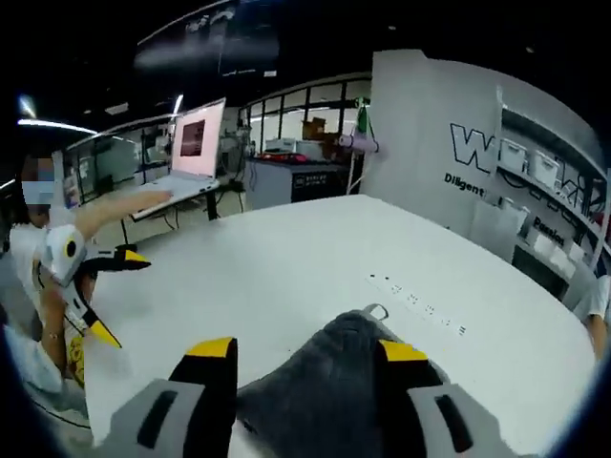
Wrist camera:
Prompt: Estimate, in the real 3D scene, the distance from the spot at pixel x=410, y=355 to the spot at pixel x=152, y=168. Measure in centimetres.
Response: 381.9 centimetres

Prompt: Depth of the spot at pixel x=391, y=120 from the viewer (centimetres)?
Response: 206.7 centimetres

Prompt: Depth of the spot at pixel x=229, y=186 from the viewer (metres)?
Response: 3.670 metres

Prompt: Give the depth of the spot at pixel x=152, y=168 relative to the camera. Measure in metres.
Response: 2.477 metres

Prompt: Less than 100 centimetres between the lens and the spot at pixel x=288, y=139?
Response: nope

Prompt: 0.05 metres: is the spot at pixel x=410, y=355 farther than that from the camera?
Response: yep

